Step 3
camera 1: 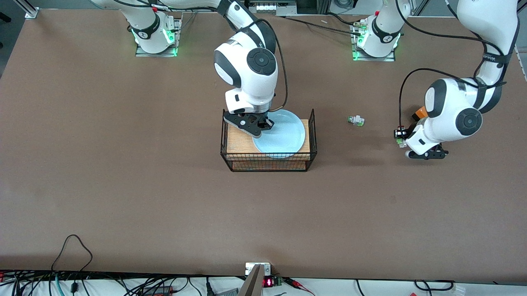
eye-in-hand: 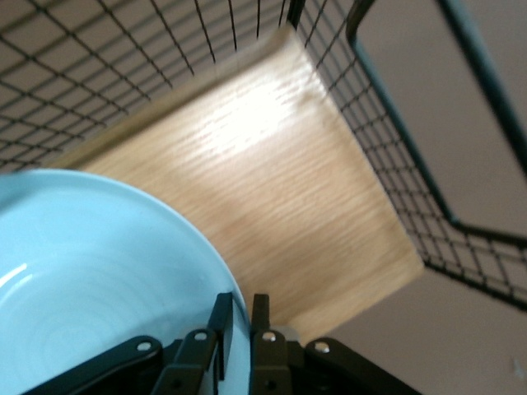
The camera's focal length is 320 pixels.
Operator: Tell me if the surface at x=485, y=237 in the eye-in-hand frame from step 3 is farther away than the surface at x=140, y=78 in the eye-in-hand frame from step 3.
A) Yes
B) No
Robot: B
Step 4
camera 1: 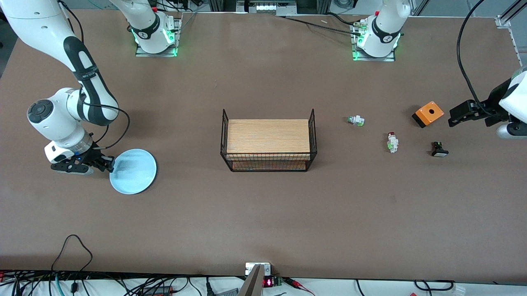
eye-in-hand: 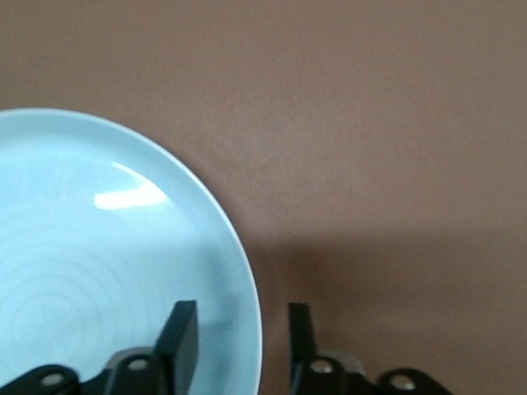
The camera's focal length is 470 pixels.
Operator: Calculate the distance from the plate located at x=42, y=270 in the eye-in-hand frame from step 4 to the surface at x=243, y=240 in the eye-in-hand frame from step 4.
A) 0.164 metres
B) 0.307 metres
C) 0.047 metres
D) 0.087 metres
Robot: D
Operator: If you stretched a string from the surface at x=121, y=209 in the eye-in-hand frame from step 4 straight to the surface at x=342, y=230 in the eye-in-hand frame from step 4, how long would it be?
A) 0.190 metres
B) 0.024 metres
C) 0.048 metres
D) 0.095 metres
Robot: D
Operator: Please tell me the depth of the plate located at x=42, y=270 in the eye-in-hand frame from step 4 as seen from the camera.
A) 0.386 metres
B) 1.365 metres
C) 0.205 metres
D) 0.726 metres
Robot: C
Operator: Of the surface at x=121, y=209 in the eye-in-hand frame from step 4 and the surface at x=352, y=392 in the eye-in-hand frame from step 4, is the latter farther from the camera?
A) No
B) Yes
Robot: A
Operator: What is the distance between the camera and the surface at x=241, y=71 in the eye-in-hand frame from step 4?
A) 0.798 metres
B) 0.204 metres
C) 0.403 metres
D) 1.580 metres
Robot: B
